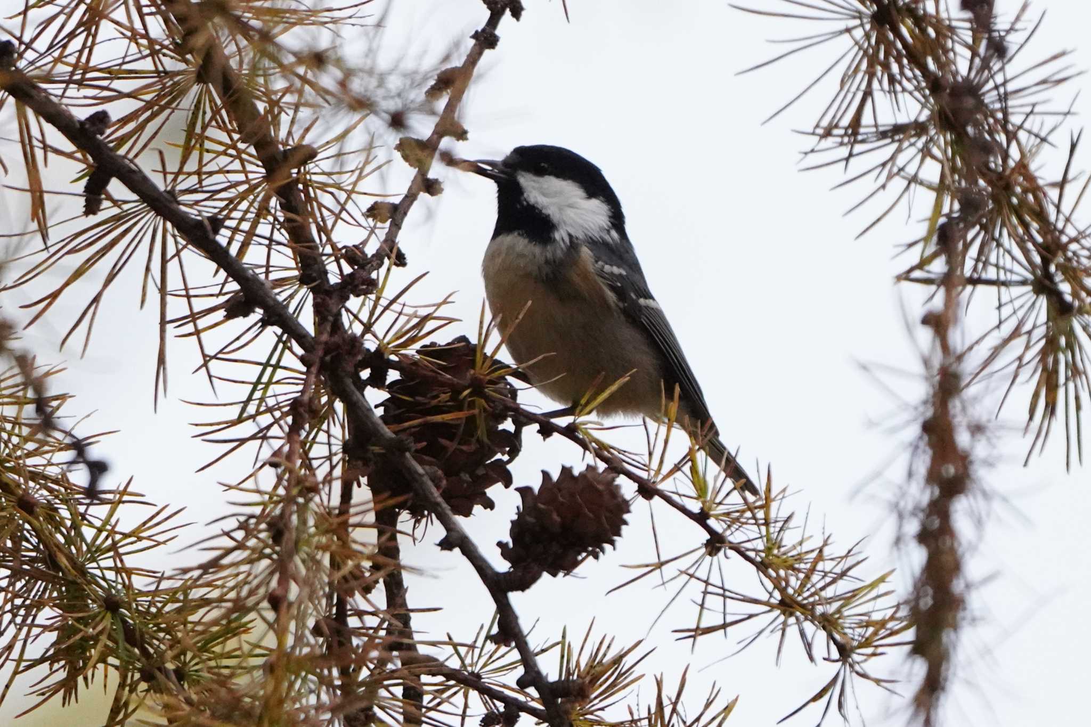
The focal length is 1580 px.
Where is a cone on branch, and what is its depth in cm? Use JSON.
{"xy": [450, 427], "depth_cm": 34.8}
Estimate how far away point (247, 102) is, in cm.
32.9
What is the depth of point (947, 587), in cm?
26.0
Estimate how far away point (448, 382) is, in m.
0.337
